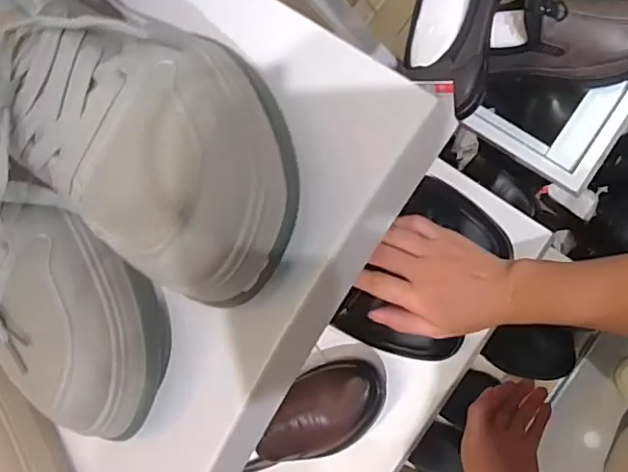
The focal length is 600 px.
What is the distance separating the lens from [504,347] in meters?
0.921

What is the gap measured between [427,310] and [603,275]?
0.146m

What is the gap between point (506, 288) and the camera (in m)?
0.476

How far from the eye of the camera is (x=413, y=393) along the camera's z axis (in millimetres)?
635

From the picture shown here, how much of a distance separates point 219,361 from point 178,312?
0.116ft

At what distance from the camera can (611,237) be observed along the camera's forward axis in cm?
97.5

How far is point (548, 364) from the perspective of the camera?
95.6cm

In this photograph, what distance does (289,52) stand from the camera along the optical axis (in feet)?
0.913

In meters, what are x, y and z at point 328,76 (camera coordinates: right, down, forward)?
(0.004, -0.071, 0.263)

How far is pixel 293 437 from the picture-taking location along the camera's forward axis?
24.62 inches

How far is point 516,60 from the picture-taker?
1.846 ft

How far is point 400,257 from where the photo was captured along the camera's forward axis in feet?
1.587

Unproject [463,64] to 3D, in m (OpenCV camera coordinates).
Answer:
(0.129, -0.153, 0.504)

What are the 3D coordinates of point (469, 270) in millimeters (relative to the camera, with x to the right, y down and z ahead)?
(127, 28, 477)
